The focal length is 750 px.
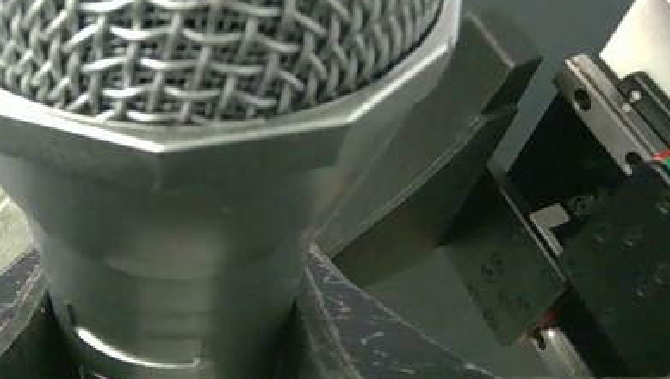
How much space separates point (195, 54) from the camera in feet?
0.193

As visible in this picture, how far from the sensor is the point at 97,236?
7.3 cm

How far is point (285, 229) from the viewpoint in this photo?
3.07 inches

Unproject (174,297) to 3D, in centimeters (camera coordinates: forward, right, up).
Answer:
(8.3, -1.8, -1.2)

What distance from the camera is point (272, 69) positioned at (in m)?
0.061

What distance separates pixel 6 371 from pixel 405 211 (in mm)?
149

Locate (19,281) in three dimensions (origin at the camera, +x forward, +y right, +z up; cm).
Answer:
(10.1, -4.5, -1.3)

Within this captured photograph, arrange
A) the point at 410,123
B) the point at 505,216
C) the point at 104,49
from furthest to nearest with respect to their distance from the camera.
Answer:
the point at 505,216, the point at 410,123, the point at 104,49

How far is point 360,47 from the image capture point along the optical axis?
0.065 metres

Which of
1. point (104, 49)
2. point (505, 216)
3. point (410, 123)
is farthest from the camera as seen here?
point (505, 216)

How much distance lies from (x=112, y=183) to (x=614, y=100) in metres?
0.150

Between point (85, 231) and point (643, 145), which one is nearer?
point (85, 231)

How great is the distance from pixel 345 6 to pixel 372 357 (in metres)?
0.040

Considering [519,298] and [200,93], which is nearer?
[200,93]

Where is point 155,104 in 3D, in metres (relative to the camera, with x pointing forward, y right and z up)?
(0.061, -0.015, 0.007)

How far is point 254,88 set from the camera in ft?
0.204

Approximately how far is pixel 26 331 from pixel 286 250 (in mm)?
33

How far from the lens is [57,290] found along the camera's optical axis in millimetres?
91

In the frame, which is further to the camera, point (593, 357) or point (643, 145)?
point (593, 357)

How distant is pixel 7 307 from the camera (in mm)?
91

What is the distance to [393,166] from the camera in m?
0.209

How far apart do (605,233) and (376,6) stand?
5.63 inches

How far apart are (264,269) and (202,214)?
1.7cm
